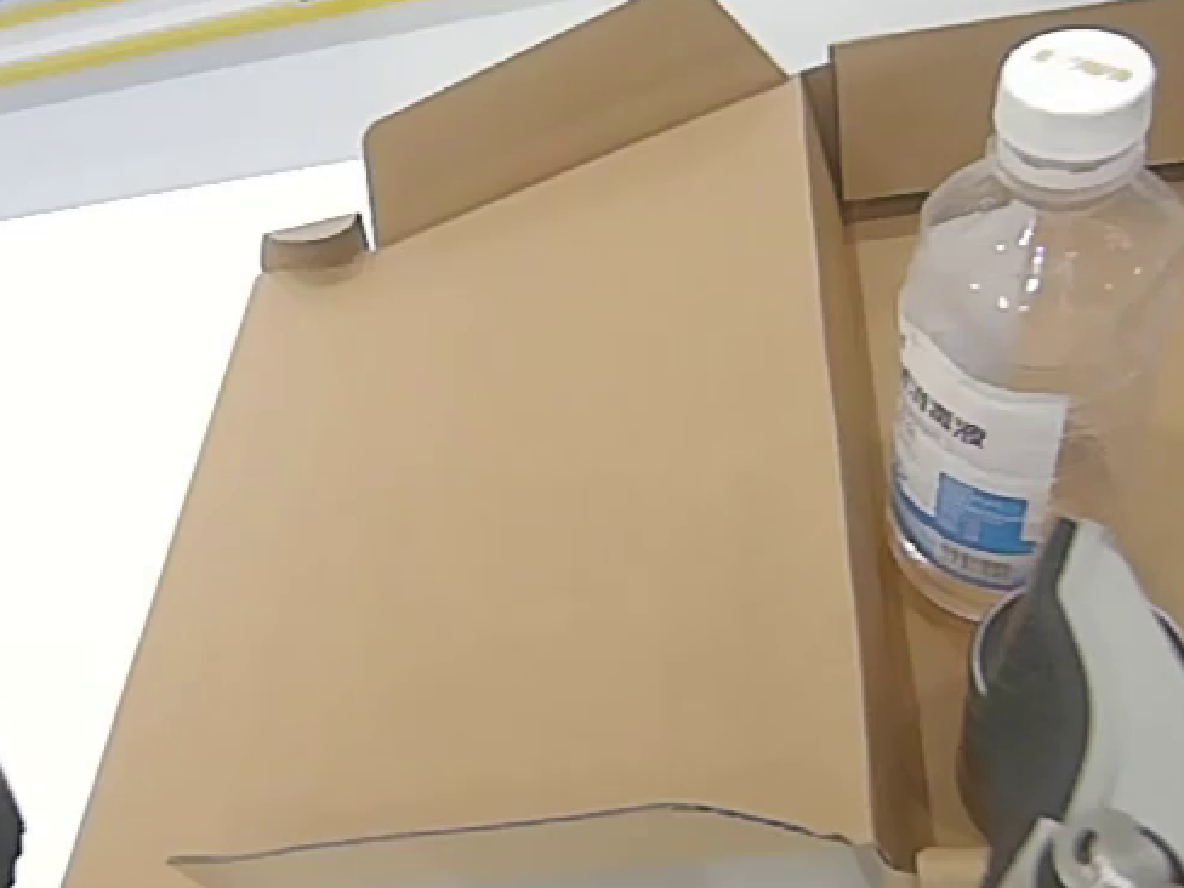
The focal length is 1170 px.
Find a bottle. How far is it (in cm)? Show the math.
Position in the image: (1049, 263)
Opposite edges: (902, 289), (1158, 355)
Apparent size = √((1158 - 902)² + (355 - 289)²) = 264 px
True size ≈ 5.9 cm
Depth = focal length × true size / apparent size = 1170 × 5.9 / 264 = 26.1 cm
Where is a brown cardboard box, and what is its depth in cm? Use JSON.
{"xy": [532, 583], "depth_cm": 37.0}
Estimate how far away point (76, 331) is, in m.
0.59
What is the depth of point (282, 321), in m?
0.53
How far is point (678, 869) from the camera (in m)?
0.35
